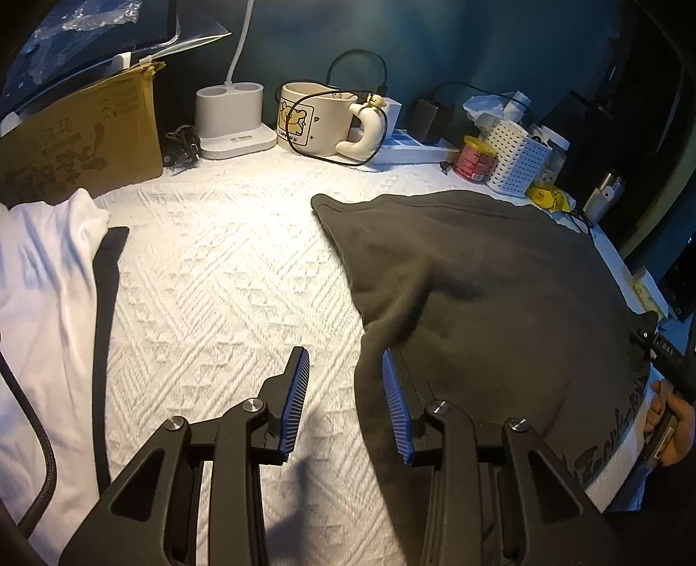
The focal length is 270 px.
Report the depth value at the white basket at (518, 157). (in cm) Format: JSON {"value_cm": 31.4}
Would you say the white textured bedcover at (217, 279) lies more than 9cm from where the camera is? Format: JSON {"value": true}
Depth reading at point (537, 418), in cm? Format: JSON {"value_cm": 14.9}
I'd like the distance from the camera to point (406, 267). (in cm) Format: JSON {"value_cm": 17.4}
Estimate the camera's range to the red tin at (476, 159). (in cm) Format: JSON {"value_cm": 33.7}
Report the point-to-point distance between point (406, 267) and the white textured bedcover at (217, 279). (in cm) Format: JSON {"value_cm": 12.9}
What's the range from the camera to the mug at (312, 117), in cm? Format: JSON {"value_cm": 26.0}
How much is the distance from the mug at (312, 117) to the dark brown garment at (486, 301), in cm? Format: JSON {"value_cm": 26.6}
